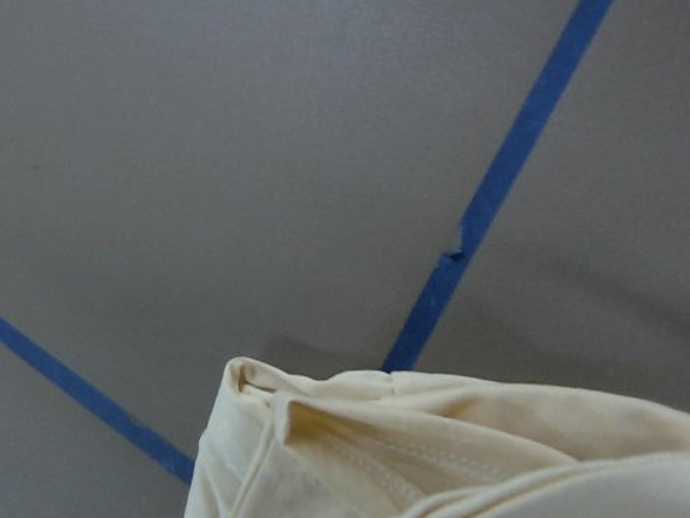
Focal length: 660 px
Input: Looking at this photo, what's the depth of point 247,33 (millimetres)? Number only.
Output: 263
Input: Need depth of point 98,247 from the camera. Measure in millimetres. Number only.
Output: 284
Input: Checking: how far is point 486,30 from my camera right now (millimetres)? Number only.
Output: 233
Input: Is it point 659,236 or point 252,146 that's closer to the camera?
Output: point 659,236
